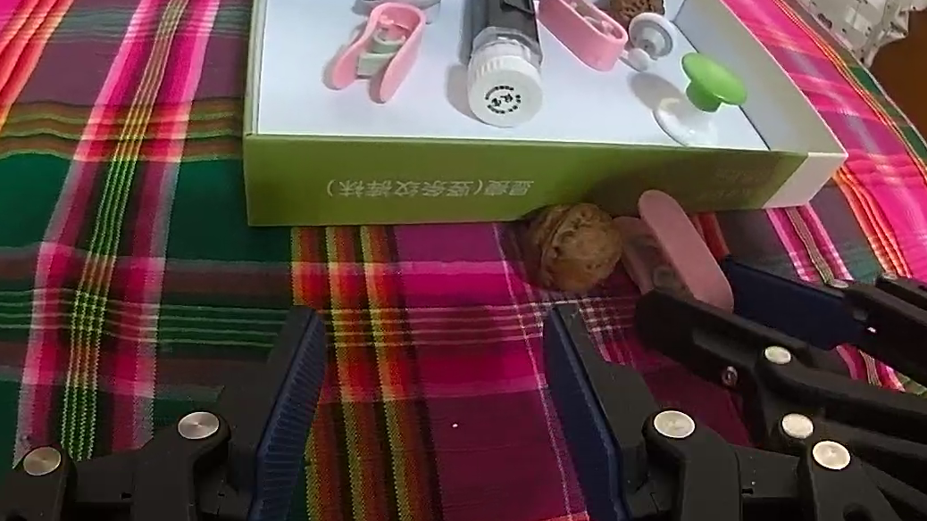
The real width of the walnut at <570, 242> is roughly 1.1 inches.
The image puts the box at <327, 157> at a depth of 5.3 inches.
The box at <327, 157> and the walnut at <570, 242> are 2.7 inches apart.
